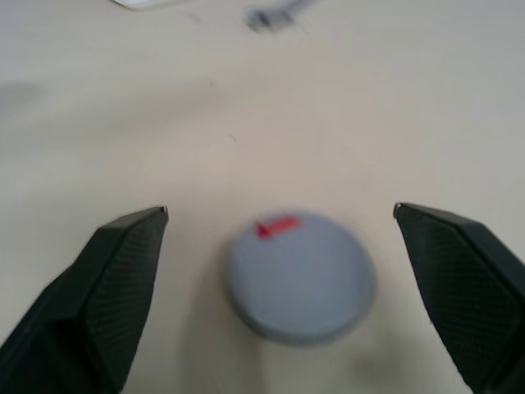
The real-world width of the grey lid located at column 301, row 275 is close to 4.9 centimeters.
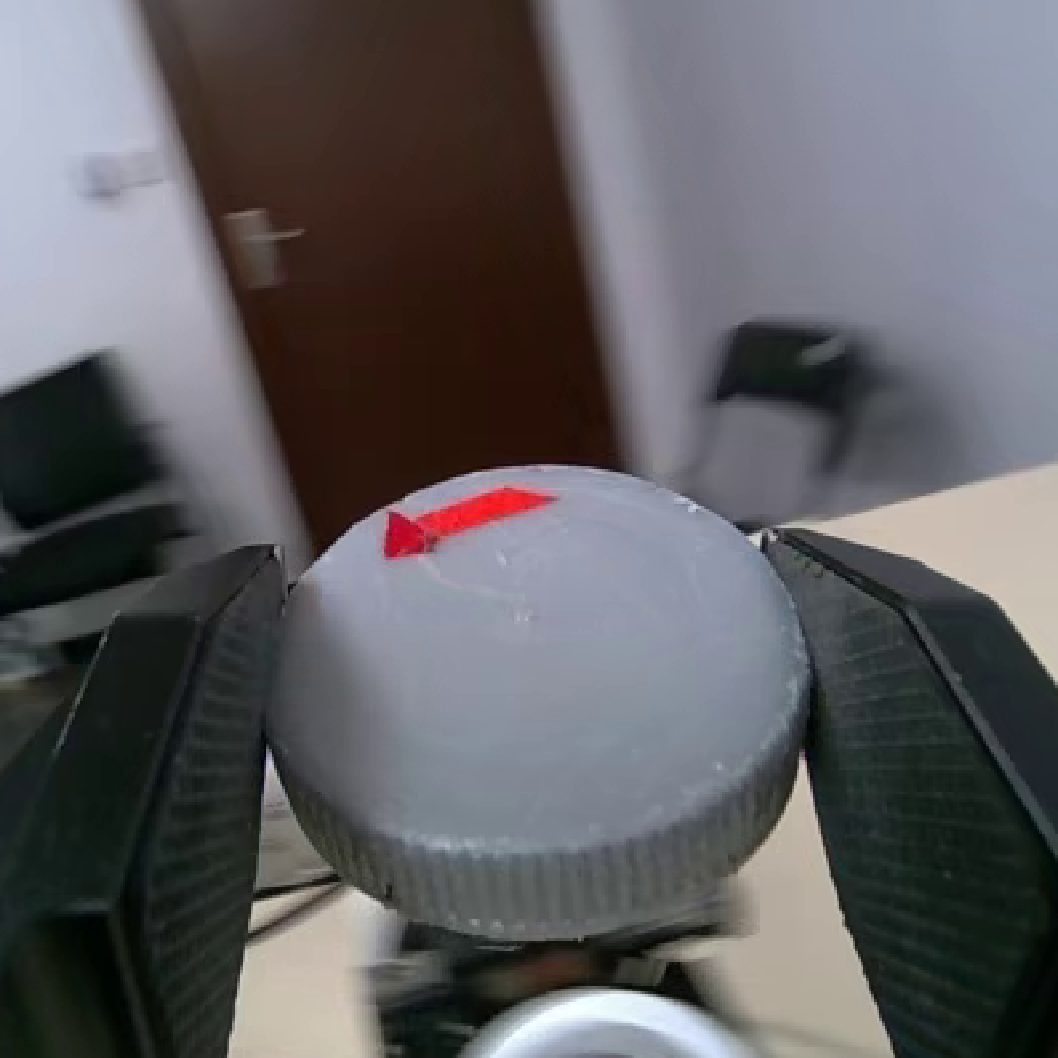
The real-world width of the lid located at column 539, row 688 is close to 4.5 centimeters.
